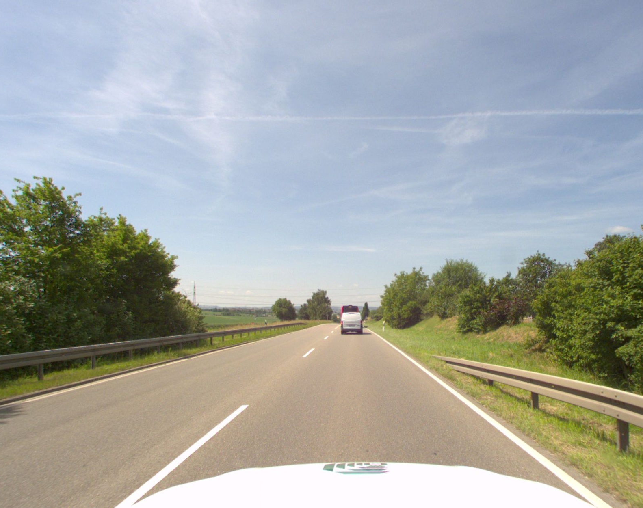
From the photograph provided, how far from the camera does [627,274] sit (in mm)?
8705

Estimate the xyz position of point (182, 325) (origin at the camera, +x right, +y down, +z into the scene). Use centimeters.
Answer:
(-790, 415, 2302)

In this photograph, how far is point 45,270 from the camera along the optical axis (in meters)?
15.5

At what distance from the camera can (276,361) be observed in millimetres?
13130

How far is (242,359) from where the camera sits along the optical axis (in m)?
14.4

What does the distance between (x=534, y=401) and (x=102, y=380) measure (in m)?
9.86

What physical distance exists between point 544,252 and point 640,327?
43207 millimetres

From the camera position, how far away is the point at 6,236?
13851 millimetres

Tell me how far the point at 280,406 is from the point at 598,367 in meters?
9.21

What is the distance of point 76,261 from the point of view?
1540cm

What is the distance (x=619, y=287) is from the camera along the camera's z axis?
29.2 ft

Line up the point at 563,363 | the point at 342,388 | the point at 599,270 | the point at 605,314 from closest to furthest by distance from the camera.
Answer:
the point at 342,388 → the point at 605,314 → the point at 599,270 → the point at 563,363

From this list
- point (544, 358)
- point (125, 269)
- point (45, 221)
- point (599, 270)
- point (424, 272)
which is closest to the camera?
point (599, 270)

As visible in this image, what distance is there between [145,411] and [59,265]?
11044 mm

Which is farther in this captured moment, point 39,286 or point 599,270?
point 39,286

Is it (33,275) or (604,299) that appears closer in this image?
(604,299)

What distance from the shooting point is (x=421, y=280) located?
5236 centimetres

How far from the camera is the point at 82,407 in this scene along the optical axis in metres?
6.89

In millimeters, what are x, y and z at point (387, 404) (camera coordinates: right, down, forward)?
(1151, 2550, 6411)

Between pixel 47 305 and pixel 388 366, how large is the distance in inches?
439

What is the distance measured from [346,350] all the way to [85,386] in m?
10.5

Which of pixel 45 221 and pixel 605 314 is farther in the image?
pixel 45 221

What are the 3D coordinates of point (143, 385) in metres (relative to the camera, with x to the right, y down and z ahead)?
(-4.01, 2.96, 8.91)
